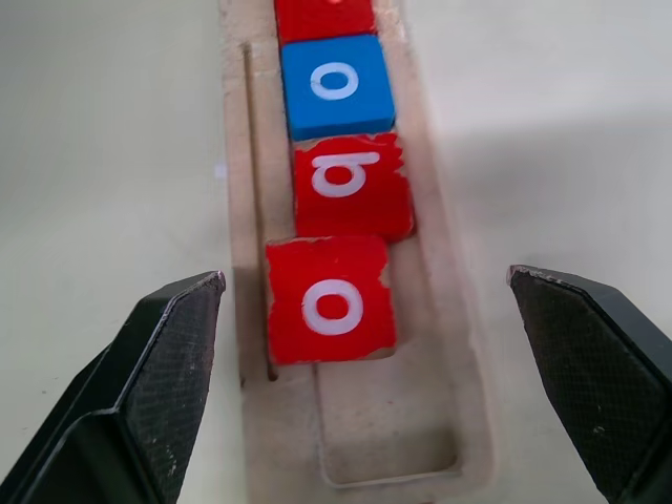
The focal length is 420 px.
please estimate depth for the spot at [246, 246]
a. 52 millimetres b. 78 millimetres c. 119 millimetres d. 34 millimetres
c.
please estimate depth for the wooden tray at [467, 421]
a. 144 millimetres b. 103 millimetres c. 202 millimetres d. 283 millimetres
b.
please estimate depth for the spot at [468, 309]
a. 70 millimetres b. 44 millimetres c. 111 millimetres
c.
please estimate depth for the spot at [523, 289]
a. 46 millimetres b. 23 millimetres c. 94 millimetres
c.
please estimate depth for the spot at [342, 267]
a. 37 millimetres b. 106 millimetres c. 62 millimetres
b.
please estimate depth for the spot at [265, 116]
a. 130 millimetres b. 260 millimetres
a.
